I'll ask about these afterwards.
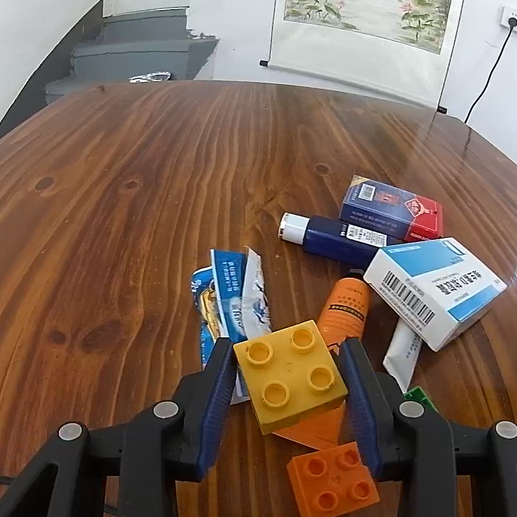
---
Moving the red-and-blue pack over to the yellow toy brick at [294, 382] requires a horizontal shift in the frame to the left.
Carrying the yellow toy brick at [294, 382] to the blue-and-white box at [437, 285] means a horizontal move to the right in the frame.
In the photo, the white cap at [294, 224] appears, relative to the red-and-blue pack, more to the left.
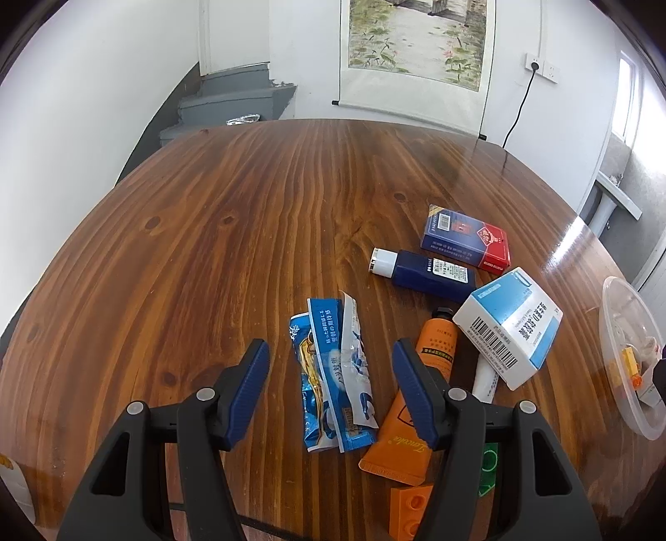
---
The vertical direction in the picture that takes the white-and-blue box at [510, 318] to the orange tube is down.
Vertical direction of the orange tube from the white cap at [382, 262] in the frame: down
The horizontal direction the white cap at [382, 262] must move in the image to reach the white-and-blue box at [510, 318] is right.
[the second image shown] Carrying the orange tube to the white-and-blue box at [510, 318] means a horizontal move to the right in the frame.
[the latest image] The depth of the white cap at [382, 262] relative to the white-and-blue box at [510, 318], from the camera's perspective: farther.
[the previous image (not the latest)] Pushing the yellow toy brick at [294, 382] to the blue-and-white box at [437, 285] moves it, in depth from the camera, farther
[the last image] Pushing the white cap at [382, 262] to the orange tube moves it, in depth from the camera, closer
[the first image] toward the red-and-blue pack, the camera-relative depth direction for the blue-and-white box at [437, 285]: farther
